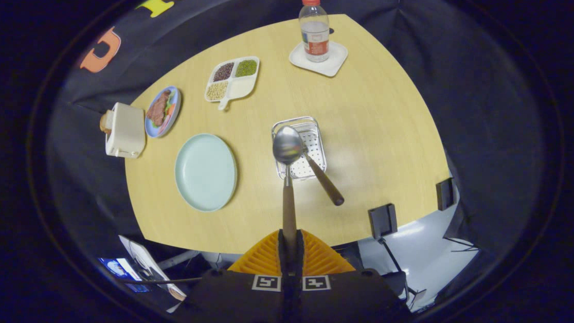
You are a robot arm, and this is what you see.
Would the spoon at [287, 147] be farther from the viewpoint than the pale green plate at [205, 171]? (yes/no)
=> no
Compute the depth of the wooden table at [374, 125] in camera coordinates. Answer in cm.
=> Somewhere near 30.9cm.
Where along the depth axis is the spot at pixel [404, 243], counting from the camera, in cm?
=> The spot at pixel [404, 243] sits about 81.7cm away.
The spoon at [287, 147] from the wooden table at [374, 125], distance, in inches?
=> They're about 8.6in apart.
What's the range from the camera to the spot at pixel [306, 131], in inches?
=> Roughly 13.2in from the viewpoint.
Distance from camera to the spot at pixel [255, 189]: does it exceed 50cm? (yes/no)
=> no
